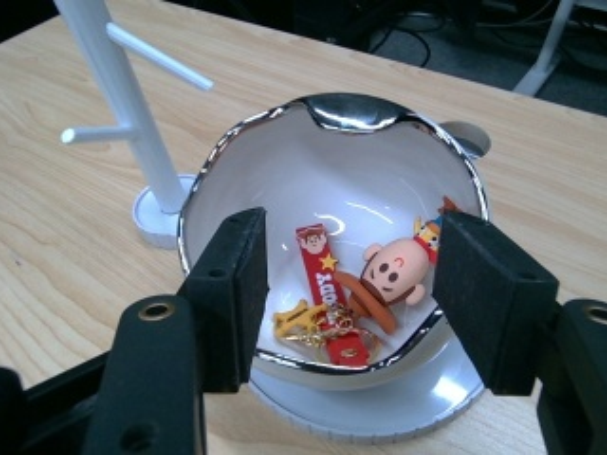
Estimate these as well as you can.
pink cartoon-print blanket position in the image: Can't see any pink cartoon-print blanket.
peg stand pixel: (120, 86)
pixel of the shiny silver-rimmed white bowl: (334, 114)
